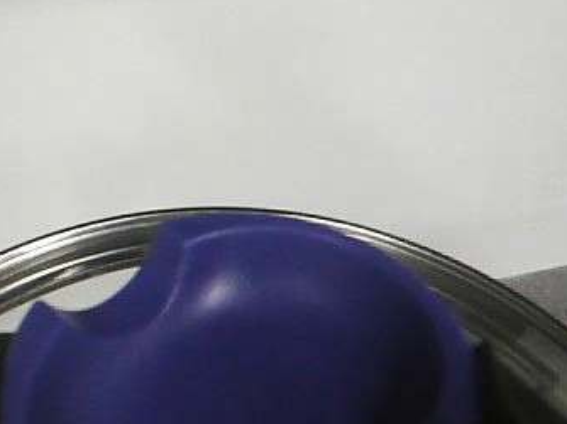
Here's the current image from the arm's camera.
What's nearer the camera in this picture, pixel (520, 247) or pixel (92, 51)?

Pixel (92, 51), it seems.

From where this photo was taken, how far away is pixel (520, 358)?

17.7cm from the camera.

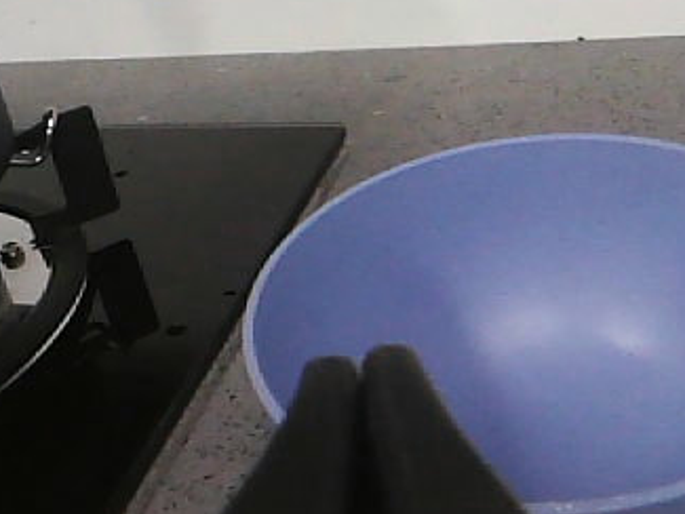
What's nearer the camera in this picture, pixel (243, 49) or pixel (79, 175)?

Pixel (79, 175), it seems.

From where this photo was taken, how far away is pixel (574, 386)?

31.3cm from the camera.

